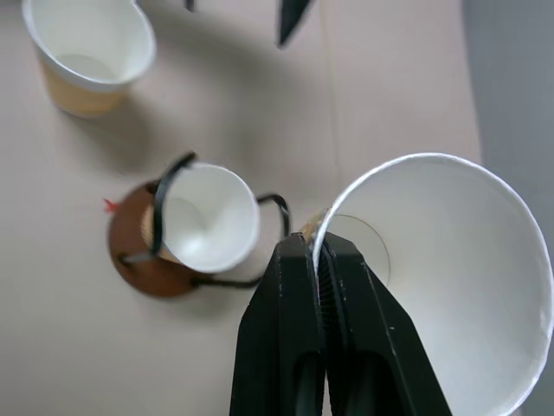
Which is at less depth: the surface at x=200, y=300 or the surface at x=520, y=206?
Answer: the surface at x=520, y=206
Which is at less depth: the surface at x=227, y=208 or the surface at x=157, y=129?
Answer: the surface at x=227, y=208
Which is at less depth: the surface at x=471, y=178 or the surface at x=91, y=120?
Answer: the surface at x=471, y=178
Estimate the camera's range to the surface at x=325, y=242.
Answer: Its depth is about 82 mm.
